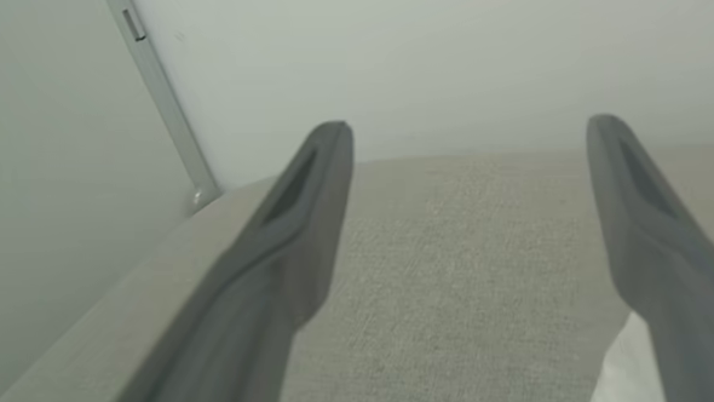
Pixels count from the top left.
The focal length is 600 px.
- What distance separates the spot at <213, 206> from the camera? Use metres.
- Estimated at 0.531 m.
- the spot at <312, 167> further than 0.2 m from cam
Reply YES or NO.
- NO
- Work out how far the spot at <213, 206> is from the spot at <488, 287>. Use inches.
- I get 11.3 in.
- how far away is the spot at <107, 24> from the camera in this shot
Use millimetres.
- About 680 mm.
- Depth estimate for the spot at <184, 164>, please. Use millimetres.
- Estimated at 783 mm.
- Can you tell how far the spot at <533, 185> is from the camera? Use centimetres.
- Maybe 38.6 cm.
